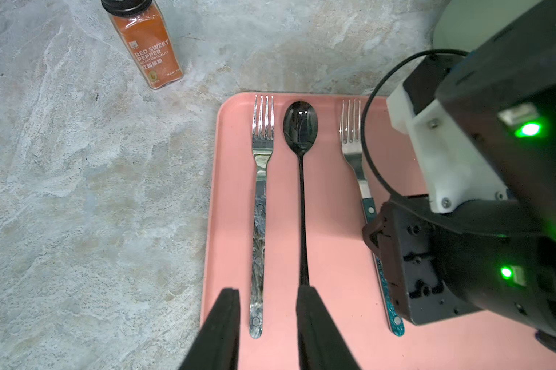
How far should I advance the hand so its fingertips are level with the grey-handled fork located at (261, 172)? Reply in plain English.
Along the tool axis, the grey-handled fork located at (261, 172) sits beyond the tool tip by 6.4 in.

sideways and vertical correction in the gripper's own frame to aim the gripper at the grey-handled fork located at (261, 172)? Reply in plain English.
In the gripper's frame, pointing the fingers straight at the grey-handled fork located at (261, 172) calls for a shift of 0.3 in left and 1.7 in down.

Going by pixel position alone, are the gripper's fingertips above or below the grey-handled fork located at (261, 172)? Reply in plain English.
The gripper's fingertips appear below the grey-handled fork located at (261, 172) in the picture.

